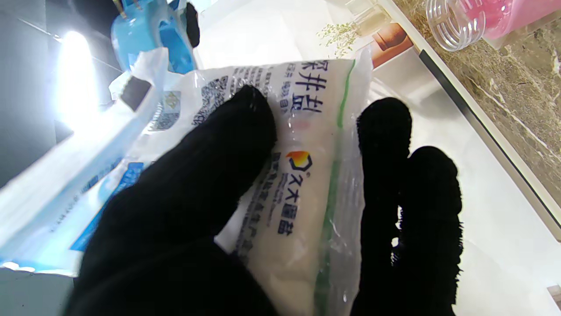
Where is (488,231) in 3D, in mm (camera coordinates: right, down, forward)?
(409, 139, 472)

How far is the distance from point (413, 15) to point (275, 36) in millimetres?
464

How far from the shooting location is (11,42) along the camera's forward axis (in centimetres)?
186.2

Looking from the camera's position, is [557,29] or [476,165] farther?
[476,165]

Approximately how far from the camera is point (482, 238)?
1.550 feet

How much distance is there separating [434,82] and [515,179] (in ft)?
0.88

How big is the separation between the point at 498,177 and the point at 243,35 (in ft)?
2.93

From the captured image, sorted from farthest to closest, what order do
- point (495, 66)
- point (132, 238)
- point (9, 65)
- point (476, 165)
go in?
1. point (9, 65)
2. point (476, 165)
3. point (495, 66)
4. point (132, 238)

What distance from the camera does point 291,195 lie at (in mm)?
75

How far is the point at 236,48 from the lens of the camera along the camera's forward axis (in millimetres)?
906

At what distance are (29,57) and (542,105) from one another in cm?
303.9

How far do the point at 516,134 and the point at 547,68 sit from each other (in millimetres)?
151

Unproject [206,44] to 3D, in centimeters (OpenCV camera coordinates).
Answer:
(-31.9, -48.0, 98.1)

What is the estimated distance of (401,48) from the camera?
2.073 feet

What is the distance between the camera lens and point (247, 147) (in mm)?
73

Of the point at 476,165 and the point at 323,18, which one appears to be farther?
the point at 323,18

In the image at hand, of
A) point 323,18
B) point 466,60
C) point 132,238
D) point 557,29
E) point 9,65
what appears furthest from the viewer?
point 9,65

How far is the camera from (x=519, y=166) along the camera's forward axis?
452mm

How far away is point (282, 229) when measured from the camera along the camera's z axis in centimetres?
7.1

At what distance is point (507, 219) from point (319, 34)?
680 millimetres

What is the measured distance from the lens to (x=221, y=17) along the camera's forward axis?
3.255ft

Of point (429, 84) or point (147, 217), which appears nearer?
point (147, 217)

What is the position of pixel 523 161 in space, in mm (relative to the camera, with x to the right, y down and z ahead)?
(436, 0, 429)
